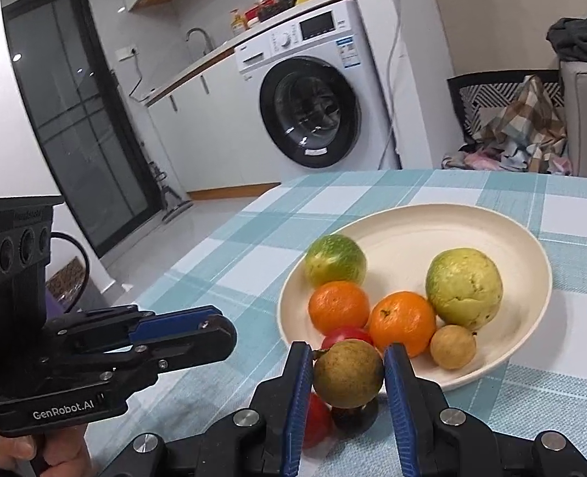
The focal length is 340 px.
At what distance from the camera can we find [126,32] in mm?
1904

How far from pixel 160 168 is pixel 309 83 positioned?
1.393 meters

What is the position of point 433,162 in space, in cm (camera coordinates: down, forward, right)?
(-29.3, 115.1, 50.8)

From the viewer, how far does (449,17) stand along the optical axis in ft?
3.833

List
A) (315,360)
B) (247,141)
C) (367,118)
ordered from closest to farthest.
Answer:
(315,360)
(367,118)
(247,141)

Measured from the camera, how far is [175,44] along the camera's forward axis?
2201 millimetres

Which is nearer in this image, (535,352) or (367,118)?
(535,352)

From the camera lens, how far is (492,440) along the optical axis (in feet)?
0.192

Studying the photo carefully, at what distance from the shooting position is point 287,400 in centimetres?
8.5

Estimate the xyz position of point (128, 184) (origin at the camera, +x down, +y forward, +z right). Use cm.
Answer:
(-40.6, 221.4, -120.5)

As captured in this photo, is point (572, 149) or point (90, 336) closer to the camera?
point (90, 336)

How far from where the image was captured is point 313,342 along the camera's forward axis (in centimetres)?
22.6

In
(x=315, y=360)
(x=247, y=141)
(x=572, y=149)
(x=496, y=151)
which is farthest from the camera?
(x=247, y=141)

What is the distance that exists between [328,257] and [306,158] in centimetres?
118.9

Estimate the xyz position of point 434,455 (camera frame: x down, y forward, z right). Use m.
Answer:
(0.051, 0.062, 0.032)

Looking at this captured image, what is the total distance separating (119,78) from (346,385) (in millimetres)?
2561

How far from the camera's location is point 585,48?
503mm

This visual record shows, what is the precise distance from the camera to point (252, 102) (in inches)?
55.66

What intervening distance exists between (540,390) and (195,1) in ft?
9.020

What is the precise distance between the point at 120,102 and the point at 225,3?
38.15 inches

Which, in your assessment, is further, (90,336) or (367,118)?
(367,118)

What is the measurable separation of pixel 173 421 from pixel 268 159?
1593mm

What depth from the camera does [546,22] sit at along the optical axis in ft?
2.905
